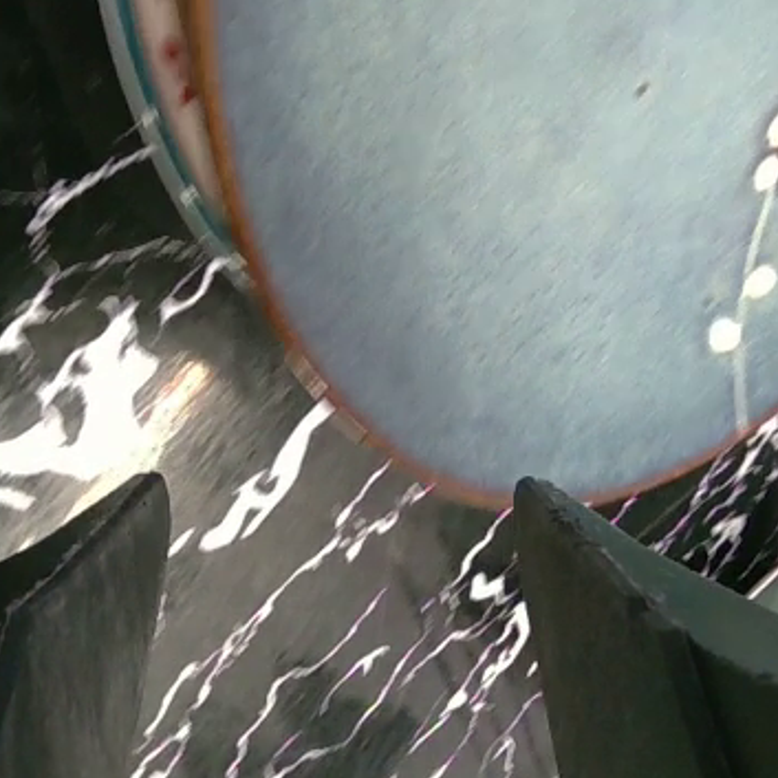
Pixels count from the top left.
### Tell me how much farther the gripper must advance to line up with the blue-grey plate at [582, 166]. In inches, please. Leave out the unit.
2.8

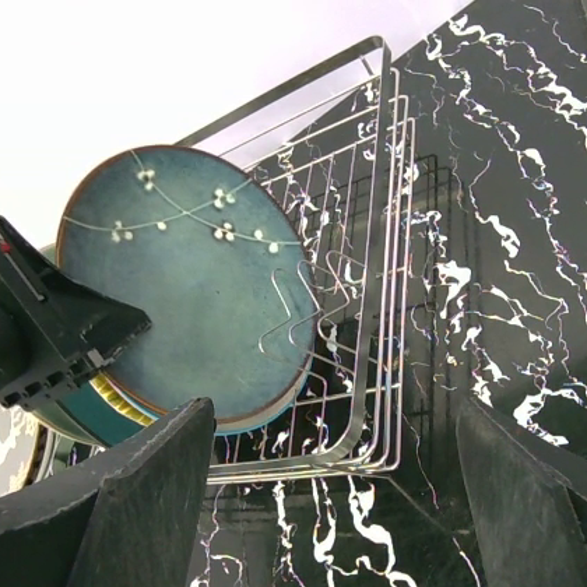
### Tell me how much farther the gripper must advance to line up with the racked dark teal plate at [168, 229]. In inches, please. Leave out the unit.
9.5

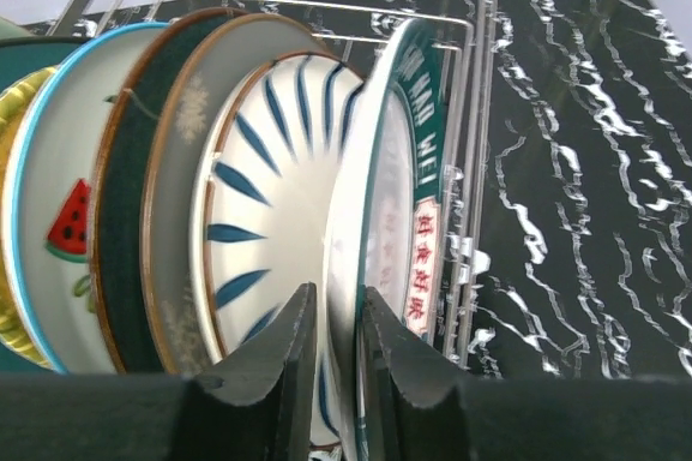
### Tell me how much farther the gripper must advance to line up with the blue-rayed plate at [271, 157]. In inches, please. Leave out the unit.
3.4

